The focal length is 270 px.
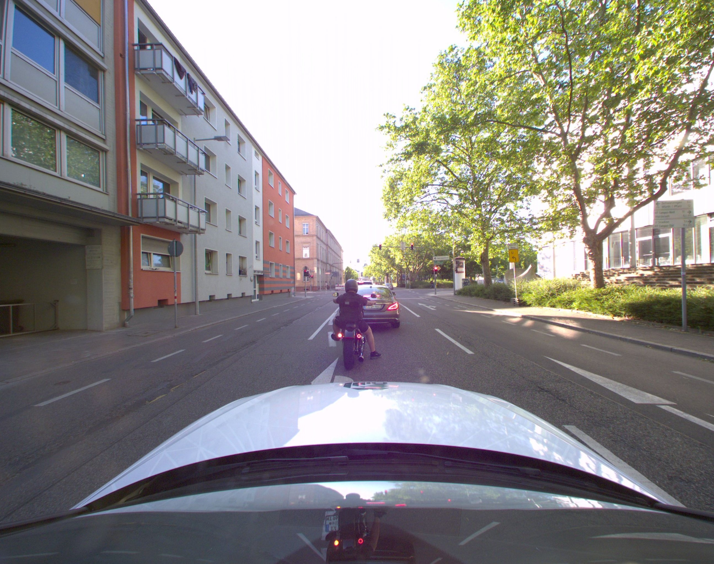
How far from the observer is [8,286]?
9097mm

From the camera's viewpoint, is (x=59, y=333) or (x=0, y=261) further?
(x=0, y=261)

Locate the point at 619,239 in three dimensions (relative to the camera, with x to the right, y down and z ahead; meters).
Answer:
(23.49, -3.67, 24.37)

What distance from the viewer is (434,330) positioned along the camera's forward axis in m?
8.35

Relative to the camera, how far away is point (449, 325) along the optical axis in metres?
9.26

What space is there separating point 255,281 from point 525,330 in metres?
19.2

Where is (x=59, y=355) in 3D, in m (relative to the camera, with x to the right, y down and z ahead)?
(-7.11, 1.73, 6.28)

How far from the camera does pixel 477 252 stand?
70.8 feet

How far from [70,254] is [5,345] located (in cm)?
355

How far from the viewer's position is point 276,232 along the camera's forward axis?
25.7m

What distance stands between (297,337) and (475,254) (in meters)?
17.7

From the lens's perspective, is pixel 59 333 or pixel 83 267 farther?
pixel 83 267

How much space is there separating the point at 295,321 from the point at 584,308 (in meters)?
11.8

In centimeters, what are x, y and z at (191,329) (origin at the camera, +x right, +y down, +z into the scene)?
(-610, 175, 956)

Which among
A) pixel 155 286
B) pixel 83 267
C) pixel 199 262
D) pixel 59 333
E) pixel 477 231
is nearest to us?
pixel 59 333

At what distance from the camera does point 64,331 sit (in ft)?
28.6

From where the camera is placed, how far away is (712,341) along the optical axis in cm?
608

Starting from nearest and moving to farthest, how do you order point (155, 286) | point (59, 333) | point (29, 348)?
point (29, 348)
point (59, 333)
point (155, 286)

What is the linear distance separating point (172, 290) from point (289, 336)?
7491 mm

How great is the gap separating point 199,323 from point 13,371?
18.2 ft

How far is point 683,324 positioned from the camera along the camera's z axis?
723 cm

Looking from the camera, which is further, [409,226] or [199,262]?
[409,226]

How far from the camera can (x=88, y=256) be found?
8885mm
